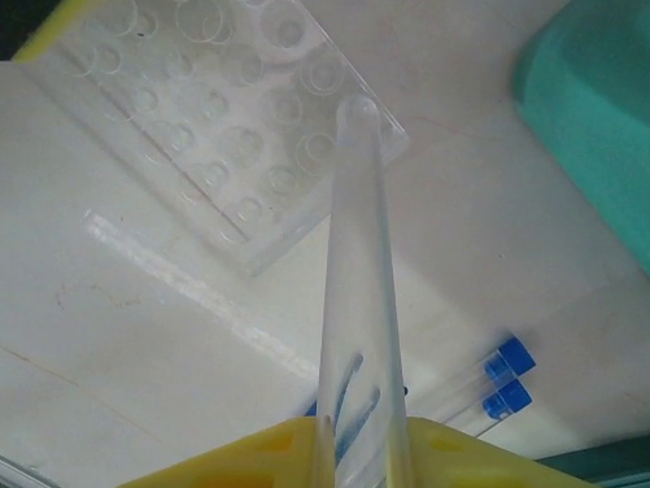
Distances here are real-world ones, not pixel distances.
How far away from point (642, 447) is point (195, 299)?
22.7cm

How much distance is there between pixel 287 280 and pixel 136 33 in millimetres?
113

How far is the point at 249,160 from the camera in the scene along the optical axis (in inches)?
8.28

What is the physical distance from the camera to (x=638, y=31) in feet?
0.384

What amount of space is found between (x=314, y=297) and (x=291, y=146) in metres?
0.067

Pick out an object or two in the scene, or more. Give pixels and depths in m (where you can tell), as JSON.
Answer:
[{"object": "clear test tube", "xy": [361, 287]}, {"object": "rack", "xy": [204, 94], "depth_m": 0.203}]

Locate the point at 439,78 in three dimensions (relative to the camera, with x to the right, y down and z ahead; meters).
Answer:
(0.045, -0.065, 0.200)

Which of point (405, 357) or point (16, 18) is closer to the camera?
point (16, 18)

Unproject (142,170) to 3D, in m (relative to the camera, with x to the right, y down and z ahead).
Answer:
(-0.074, -0.030, 0.213)

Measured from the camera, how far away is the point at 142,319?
9.13 inches

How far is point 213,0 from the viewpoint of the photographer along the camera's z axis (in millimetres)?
194

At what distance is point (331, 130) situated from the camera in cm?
20.6

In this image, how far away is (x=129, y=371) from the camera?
24.0 cm

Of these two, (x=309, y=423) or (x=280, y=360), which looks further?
(x=280, y=360)

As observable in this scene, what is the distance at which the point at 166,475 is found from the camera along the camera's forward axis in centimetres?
7.0

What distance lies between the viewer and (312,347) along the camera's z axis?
9.20 inches

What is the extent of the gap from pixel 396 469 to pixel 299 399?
0.587ft
